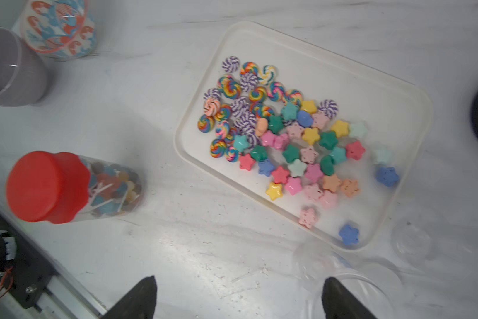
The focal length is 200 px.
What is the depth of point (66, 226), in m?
0.33
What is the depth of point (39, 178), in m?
0.19
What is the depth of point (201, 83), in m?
0.31
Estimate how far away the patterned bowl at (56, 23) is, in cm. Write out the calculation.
True span ≈ 12.1 cm
Opposite edges: (20, 29), (94, 29)
Span in the image = 94 - 20 = 74 px
Distance from the camera = focal length × true span / span in the image = 200 × 12.1 / 74 = 32.7 cm
